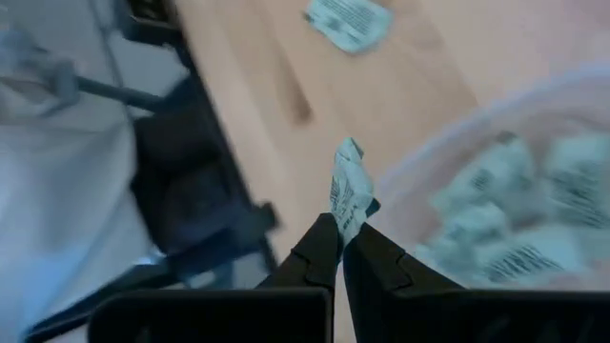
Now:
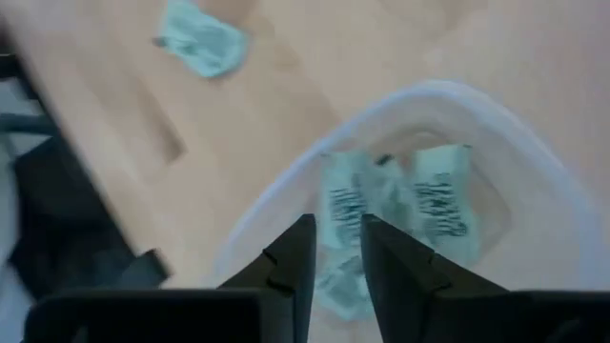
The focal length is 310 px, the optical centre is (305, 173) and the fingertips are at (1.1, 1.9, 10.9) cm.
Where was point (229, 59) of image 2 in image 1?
[371, 37]
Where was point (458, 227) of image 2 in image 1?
[599, 219]
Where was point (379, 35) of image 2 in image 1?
[538, 19]
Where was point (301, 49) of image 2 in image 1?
[447, 29]
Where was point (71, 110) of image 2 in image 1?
[214, 69]
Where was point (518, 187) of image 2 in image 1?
out of view
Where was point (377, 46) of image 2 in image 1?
[533, 30]
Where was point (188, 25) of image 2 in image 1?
[335, 2]
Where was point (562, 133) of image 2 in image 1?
out of view
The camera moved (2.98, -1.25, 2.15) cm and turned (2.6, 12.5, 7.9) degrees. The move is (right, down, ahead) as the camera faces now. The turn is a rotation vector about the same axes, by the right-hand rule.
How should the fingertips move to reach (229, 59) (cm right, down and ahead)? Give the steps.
Same point in image 1: (371, 37)
Lens distortion: small
Without the rotation = (371, 37) rotated by (-2.6, -12.5, -7.9) degrees = (284, 53)
Disparity in x = 284 − 229 = 55 px
Pixels from centre = 284 − 305 = -21 px
Depth = (focal length × move right − pixels from centre × move ahead) / disparity = (310 × 2.98 − (-21) × 2.15) / 55 = (923.8 − (-45.15)) / 55 = 968.95 / 55 = 17.6 cm
Right of the camera = (x − centre x) × depth / focal length = (229 − 305) × 17.6 / 310 = -4.3 cm
Down from the camera = (y − centre y) × depth / focal length = (59 − 173) × 17.6 / 310 = -6.5 cm
From the fingertips = (right, down, depth) − fingertips = (-4.3, -6.5, 17.6) − (1.1, 1.9, 10.9) = (-5.4, -8.4, 6.7) cm
Between the fingers? no
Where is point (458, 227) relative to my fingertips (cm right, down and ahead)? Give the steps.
Same point in image 1: (599, 219)
Lens distortion: small
Without the rotation = (599, 219) rotated by (-2.6, -12.5, -7.9) degrees = (496, 195)
Disparity in x = 496 − 458 = 38 px
Pixels from centre = 496 − 305 = 191 px
Depth = (focal length × move right − pixels from centre × move ahead) / disparity = (310 × 2.98 − 191 × 2.15) / 38 = (923.8 − 410.65) / 38 = 513.15 / 38 = 13.5 cm
Right of the camera = (x − centre x) × depth / focal length = (458 − 305) × 13.5 / 310 = 6.7 cm
Down from the camera = (y − centre y) × depth / focal length = (227 − 173) × 13.5 / 310 = 2.4 cm
From the fingertips = (right, down, depth) − fingertips = (6.7, 2.4, 13.5) − (1.1, 1.9, 10.9) = (5.6, 0.5, 2.6) cm
Between the fingers? no
